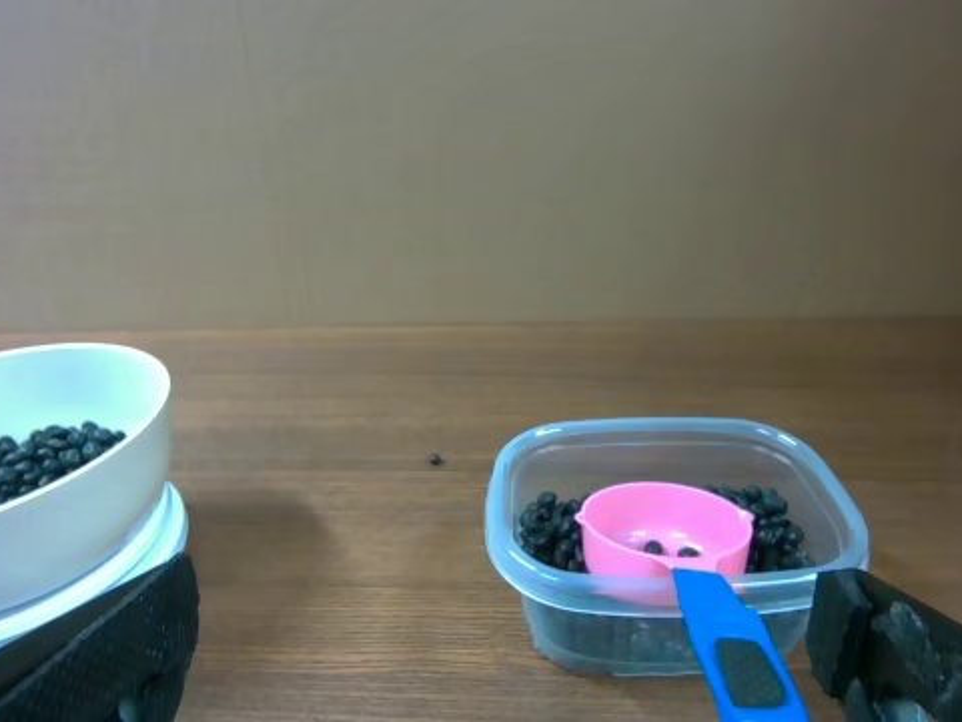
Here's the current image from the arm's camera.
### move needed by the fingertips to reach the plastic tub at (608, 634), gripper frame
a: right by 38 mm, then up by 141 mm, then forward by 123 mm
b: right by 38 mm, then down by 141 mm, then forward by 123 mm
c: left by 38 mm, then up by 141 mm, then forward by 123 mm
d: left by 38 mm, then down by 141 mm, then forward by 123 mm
b: right by 38 mm, then down by 141 mm, then forward by 123 mm

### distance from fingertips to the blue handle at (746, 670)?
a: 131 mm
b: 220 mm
a: 131 mm

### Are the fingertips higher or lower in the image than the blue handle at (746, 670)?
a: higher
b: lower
a: higher

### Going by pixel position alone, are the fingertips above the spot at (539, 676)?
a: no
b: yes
b: yes

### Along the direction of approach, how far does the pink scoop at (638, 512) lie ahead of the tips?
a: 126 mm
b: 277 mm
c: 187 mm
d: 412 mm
c: 187 mm

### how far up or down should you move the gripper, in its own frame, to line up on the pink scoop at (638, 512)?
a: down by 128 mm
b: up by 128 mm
a: down by 128 mm

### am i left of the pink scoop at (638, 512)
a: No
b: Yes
b: Yes

